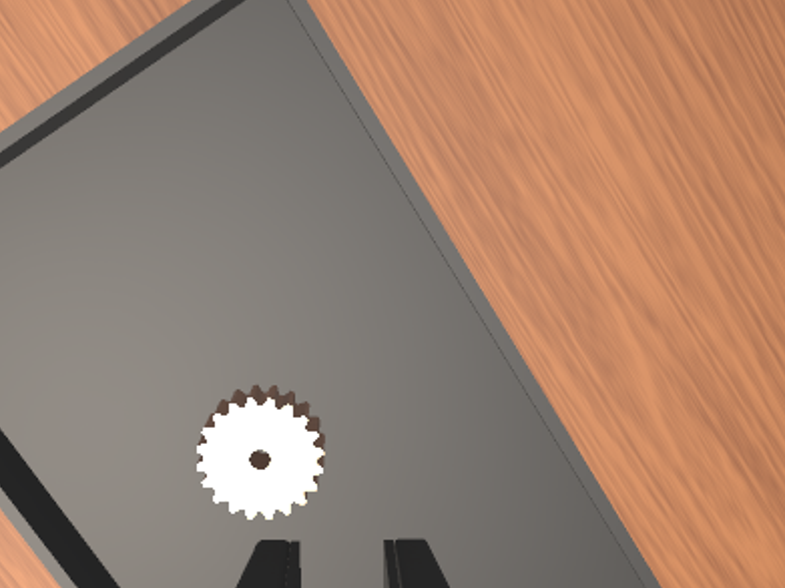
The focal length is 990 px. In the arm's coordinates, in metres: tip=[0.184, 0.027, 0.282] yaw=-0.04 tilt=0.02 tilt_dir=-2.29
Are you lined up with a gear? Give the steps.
Gear: pixel (259, 470)
Where the gripper would land: (345, 310)
Offset right in the image ≈ -0.029 m
Offset up in the image ≈ -0.050 m
Image right, in the arm's axes = (cos(yaw), sin(yaw)) = (cos(-0.04), sin(-0.04)) = (0.999, -0.040)
Image up, in the arm's axes = (-sin(yaw), cos(yaw)) = (0.040, 0.999)
Move = offset right * image right + offset up * image up = -0.029 * (0.999, -0.040) + (-0.050) * (0.040, 0.999) = (-0.031, -0.049) m
Goal = tip + move = (0.184, 0.027) + (-0.031, -0.049) = (0.153, -0.022) m
Length of the move = sqrt((-0.031)^2 + (-0.049)^2) = 0.058 m
Lined up (within 0.02 m)? 0.058 >= 0.02, so no
